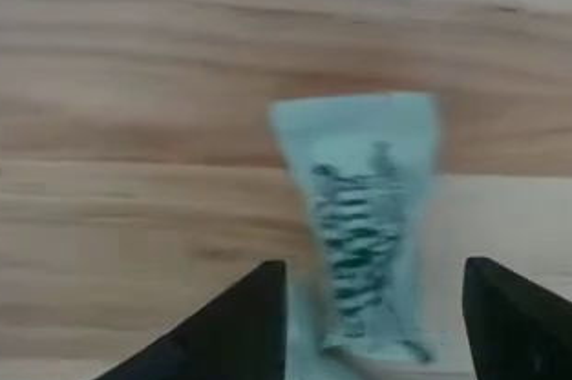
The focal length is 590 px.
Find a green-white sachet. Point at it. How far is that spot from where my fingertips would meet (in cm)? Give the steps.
Where the fingertips would meet: pixel (383, 287), depth ≈ 11.0 cm
Green-white sachet: pixel (357, 141), depth ≈ 10.7 cm
Forward = object depth − fingertip depth = 10.7 − 11.0 = -0.3 cm
Right of the fingertips ≈ -0.5 cm
Down from the fingertips ≈ -2.7 cm
Distance = √(forward² + right² + down²) = √((-0.3)² + (-0.5)² + (-2.7)²) = 2.8 cm
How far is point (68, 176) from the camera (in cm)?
11.9
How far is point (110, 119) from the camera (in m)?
0.116
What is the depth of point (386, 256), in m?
0.112
